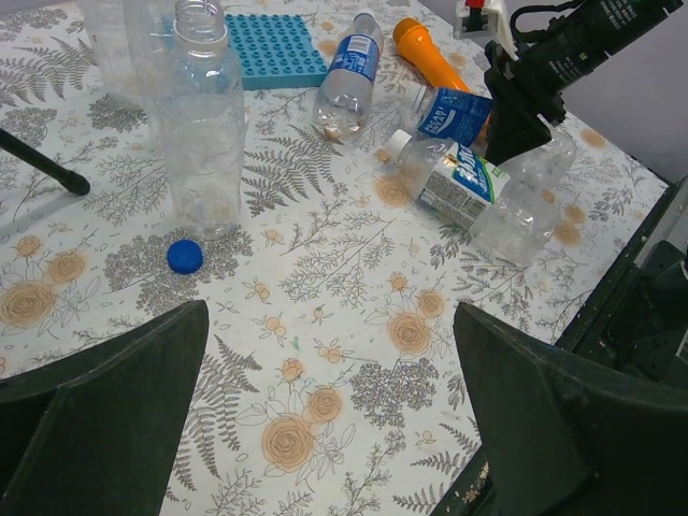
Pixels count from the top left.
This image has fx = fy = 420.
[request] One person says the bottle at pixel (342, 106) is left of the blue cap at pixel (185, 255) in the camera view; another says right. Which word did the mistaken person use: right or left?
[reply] Left
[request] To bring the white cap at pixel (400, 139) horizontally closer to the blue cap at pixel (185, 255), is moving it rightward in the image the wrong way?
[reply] Yes
